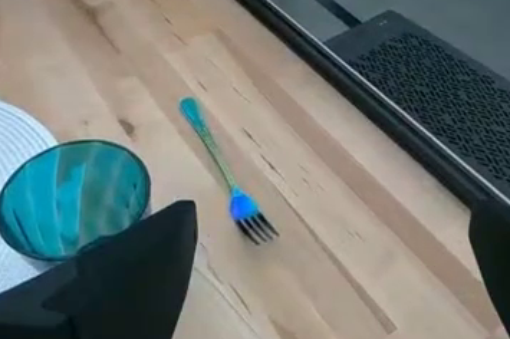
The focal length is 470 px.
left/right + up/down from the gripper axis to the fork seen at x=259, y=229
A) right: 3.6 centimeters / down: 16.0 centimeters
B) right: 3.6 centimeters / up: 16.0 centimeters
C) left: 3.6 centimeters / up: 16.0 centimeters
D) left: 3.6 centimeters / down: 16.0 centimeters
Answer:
D
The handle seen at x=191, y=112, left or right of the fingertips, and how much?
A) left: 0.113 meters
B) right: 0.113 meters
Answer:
A
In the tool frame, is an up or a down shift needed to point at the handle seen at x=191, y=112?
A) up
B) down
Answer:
B
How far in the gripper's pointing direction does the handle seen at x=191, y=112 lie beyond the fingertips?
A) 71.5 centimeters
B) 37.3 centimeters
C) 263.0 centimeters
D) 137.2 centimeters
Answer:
B
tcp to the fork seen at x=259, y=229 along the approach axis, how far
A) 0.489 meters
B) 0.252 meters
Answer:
B
